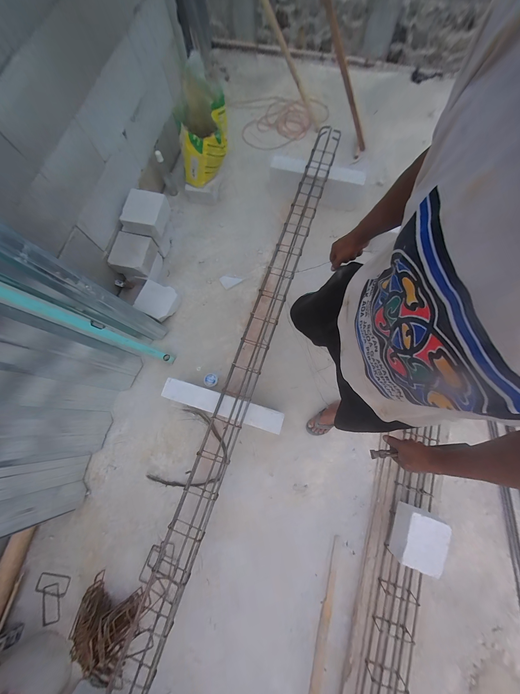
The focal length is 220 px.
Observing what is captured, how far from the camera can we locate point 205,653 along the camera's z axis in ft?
3.621

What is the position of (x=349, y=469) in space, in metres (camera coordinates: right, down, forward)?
(0.507, 0.687, 1.259)

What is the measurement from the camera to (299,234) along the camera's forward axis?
132.7 cm

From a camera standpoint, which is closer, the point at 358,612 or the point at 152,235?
the point at 358,612

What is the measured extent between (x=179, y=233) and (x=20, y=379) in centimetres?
126.4

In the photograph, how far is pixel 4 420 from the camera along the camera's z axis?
3.065ft

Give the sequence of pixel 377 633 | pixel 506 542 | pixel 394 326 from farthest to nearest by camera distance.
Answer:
pixel 506 542 → pixel 377 633 → pixel 394 326

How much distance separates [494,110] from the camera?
170 millimetres

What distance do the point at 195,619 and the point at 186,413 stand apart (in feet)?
3.325

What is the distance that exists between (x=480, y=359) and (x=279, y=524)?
1.397 metres

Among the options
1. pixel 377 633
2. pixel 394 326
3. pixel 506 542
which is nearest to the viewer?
pixel 394 326

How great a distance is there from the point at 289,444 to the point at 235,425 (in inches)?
16.24

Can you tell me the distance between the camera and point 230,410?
1.133 m

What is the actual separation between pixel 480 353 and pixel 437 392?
0.268 feet

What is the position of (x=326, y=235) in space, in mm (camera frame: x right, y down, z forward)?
(494, -836, 1671)

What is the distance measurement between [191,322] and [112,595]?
150.1 centimetres

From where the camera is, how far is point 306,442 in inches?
51.35

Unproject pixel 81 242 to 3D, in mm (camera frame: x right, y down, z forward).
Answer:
(-976, -572, 1219)

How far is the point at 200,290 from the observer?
5.052ft

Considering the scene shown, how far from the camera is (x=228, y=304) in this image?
61.15 inches

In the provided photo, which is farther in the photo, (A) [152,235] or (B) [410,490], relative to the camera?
(A) [152,235]

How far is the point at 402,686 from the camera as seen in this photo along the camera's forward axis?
967 millimetres

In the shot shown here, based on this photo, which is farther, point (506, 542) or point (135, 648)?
point (506, 542)
